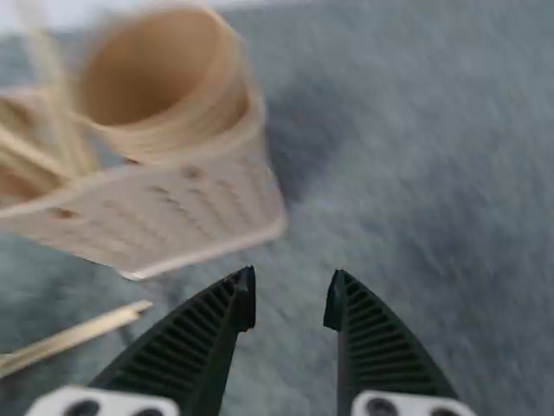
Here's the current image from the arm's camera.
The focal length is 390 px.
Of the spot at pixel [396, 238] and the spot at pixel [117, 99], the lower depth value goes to the spot at pixel [117, 99].
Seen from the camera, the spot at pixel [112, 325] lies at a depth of 30.5 cm.
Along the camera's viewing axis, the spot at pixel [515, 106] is 32.0 cm out.
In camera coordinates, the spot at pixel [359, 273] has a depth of 29.1 cm.
